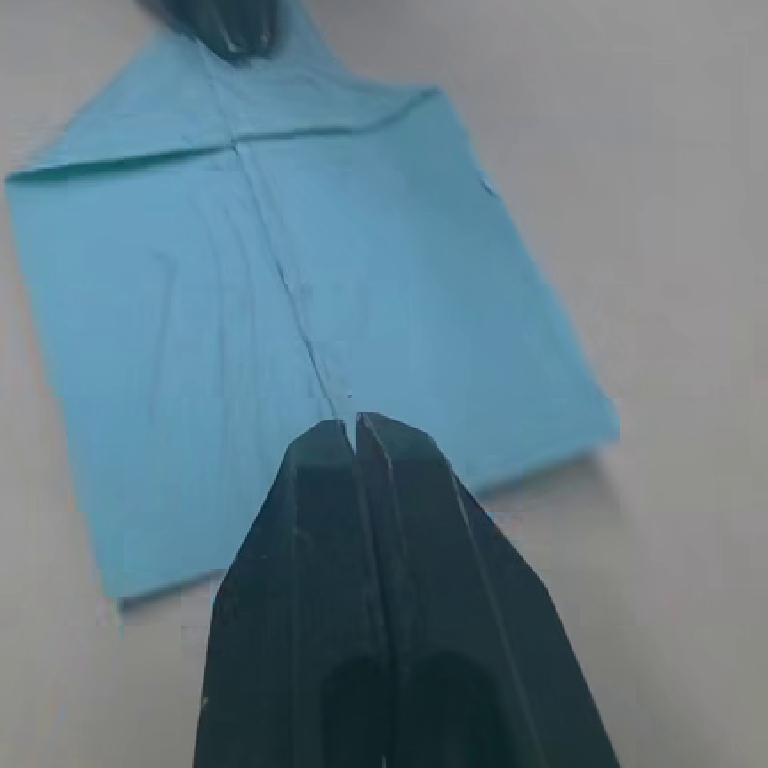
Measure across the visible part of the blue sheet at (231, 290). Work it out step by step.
True size ≈ 8.6 cm
Edges: (43, 349), (501, 206)
Size in pixels = √((501 − 43)² + (349 − 206)²) = 480 px
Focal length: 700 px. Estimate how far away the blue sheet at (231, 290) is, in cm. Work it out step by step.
Distance = focal length × true size / size in pixels = 700 × 8.6 / 480 = 12.5 cm
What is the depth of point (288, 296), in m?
0.118
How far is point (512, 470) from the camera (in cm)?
10.9
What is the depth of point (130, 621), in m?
0.094
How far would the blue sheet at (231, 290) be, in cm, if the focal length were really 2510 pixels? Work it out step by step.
Distance = focal length × true size / size in pixels = 2510 × 8.6 / 480 = 45.0 cm
